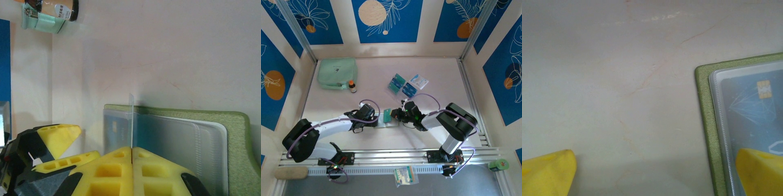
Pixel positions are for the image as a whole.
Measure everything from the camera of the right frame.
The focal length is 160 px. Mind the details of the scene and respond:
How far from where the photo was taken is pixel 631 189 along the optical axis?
103 millimetres

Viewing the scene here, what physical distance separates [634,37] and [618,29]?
1.2 centimetres

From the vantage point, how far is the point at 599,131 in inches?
4.01

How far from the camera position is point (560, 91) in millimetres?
101

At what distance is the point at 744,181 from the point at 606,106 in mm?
90

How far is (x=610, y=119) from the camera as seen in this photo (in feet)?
0.336

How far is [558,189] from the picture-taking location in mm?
80

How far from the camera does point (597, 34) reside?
103mm

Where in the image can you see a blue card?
(750, 104)

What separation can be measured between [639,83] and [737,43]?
0.072 metres

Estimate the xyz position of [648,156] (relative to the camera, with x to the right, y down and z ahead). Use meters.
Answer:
(-0.003, 0.038, 0.103)

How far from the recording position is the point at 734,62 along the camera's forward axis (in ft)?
0.349

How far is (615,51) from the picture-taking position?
10.3 centimetres

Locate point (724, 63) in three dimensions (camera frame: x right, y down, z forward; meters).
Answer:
(0.048, -0.023, 0.106)

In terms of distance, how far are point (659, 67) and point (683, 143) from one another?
0.051m
